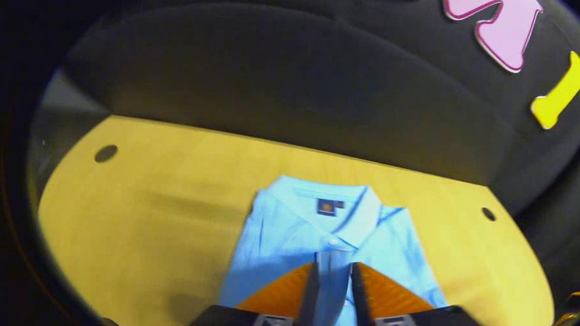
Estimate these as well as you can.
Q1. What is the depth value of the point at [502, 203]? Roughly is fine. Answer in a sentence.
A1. I'd estimate 41 cm.

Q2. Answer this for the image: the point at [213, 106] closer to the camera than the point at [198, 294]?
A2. no

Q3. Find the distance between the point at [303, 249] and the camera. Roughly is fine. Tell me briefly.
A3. Depth: 22 cm.

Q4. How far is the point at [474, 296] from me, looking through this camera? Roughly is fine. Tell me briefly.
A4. Approximately 14 cm.

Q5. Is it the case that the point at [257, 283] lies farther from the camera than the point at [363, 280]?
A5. yes

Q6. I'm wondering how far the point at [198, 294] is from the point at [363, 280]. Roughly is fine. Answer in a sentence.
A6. It's about 15 cm.

